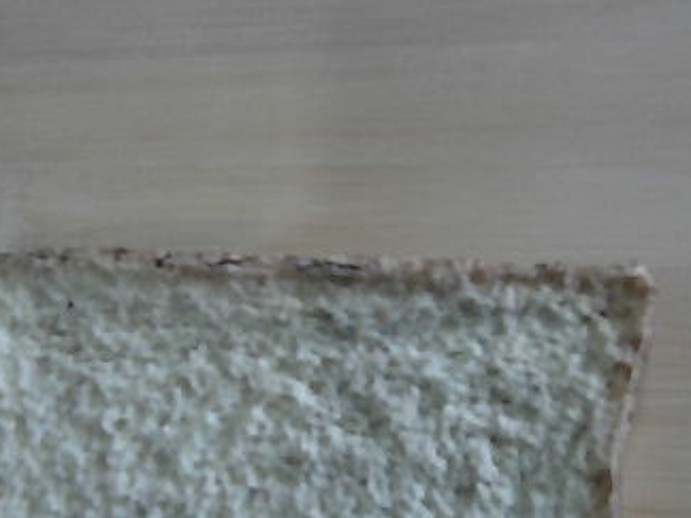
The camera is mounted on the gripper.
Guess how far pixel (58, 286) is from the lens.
Approx. 17.4 cm.
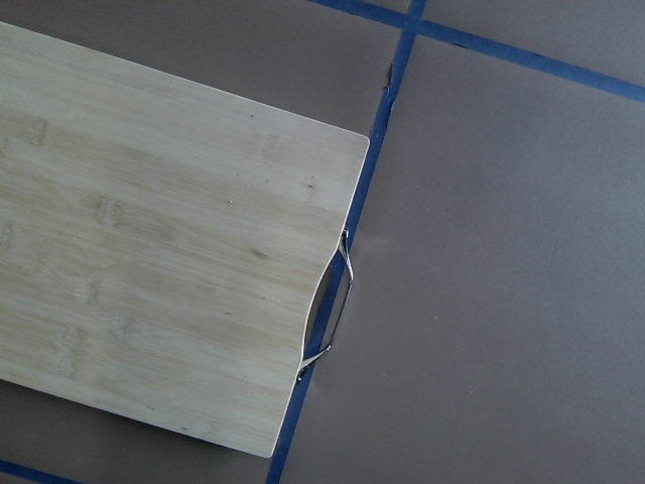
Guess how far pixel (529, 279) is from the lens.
Approx. 34.2 cm.
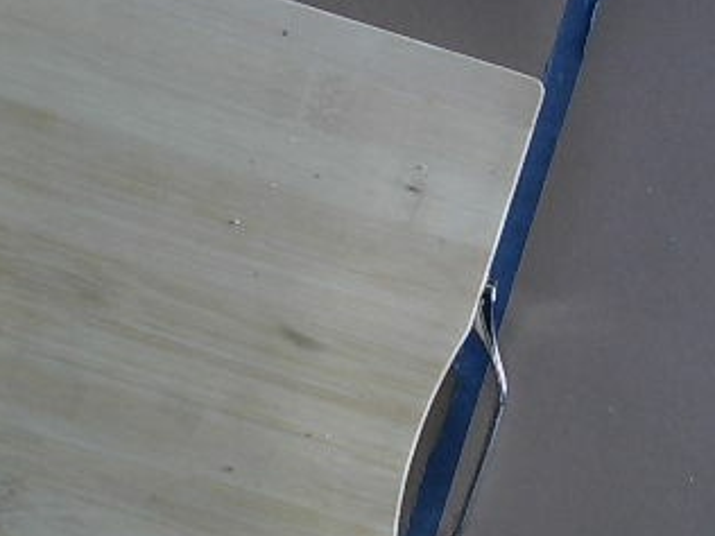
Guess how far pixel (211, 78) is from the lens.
Approx. 33.4 cm.
